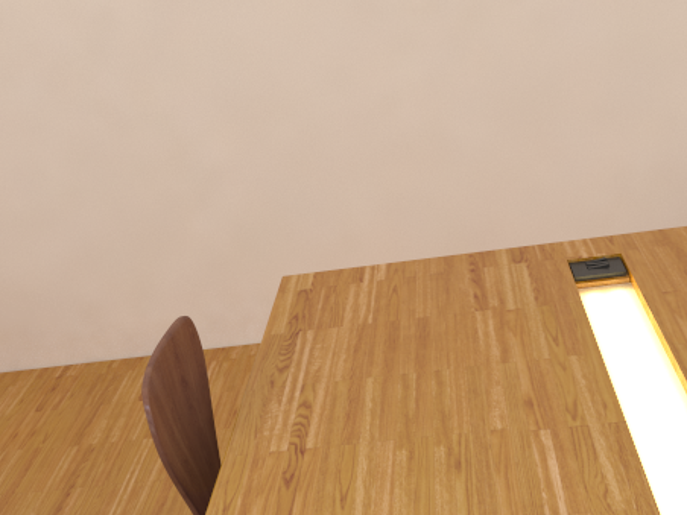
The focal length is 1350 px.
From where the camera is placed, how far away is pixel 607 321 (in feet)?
7.13

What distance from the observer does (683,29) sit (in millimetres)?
3836

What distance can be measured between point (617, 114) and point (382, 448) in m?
2.36

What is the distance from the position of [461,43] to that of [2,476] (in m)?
1.74

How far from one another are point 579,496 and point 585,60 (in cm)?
248

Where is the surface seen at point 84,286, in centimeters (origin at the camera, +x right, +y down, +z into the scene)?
(-80, 9, 412)

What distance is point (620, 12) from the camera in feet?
12.6

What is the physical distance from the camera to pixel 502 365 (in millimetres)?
1987

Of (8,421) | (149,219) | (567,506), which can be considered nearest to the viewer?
(567,506)

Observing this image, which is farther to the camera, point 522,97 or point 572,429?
point 522,97

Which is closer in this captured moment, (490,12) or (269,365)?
(269,365)

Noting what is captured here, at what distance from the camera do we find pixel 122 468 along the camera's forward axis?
3333 millimetres

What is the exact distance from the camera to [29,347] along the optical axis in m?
4.19

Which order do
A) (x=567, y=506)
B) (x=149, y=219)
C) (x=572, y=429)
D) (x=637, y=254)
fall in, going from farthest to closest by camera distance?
1. (x=149, y=219)
2. (x=637, y=254)
3. (x=572, y=429)
4. (x=567, y=506)

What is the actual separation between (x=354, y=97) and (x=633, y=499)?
8.26 feet

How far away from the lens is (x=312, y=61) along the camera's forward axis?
3.90m

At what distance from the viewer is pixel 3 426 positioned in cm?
374

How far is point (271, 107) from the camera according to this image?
3.95 metres

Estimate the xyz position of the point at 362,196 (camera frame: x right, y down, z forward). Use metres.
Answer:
(0.05, -0.18, 4.01)

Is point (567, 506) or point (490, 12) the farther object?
point (490, 12)

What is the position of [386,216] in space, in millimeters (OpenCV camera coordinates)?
(124, -119, 4019)

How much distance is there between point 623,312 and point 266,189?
1949 millimetres

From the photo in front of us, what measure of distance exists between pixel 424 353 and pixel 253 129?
1.99 m
